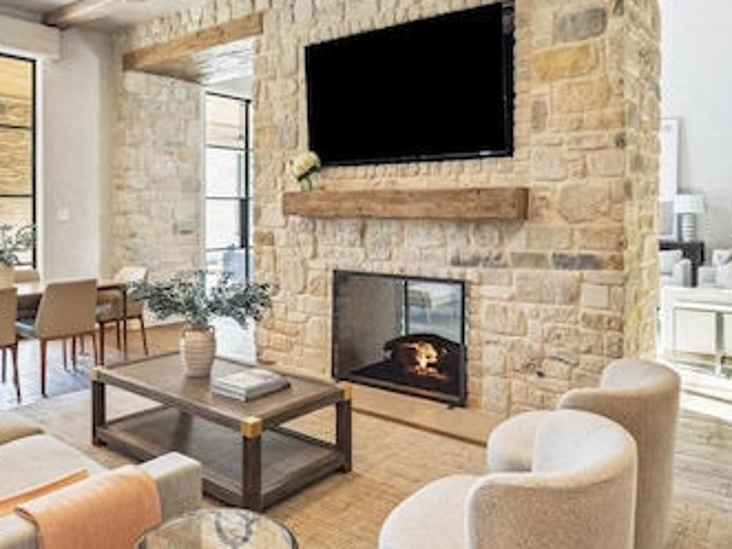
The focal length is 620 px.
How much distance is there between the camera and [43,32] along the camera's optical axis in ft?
18.2

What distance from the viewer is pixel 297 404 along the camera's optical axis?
9.28ft

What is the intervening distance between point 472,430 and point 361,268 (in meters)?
1.37

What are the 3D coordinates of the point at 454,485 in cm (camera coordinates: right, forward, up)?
(27, 212, -68)

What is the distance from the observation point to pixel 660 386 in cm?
225

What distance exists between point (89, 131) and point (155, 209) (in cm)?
106

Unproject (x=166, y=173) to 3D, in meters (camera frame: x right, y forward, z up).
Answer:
(-2.23, 6.68, 1.12)

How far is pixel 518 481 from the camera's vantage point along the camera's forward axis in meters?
1.53

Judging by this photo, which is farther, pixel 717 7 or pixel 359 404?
pixel 717 7

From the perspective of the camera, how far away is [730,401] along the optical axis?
4.43 meters

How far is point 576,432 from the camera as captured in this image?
1.83 metres

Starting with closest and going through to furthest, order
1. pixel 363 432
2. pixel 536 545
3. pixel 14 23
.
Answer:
pixel 536 545, pixel 363 432, pixel 14 23

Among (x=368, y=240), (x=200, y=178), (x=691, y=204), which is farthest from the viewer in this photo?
(x=691, y=204)

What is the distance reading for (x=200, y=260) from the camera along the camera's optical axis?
287 inches

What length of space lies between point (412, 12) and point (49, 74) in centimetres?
382

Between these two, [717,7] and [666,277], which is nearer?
[666,277]

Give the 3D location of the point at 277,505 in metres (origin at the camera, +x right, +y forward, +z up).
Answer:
(-0.40, 2.77, -1.00)

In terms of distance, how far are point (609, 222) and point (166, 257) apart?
481cm

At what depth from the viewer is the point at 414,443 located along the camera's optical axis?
11.7 ft

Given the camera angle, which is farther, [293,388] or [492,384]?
[492,384]

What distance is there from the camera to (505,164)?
392 cm

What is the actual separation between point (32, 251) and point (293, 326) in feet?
9.83

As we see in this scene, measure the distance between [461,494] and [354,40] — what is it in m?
3.32
